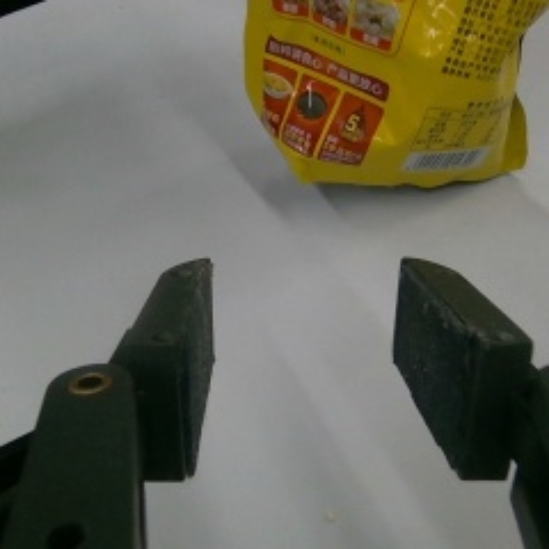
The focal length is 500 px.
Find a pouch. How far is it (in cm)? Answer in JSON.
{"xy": [390, 94], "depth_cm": 17.8}
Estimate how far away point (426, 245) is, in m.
0.201
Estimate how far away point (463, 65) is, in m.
0.166
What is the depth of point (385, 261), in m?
0.199
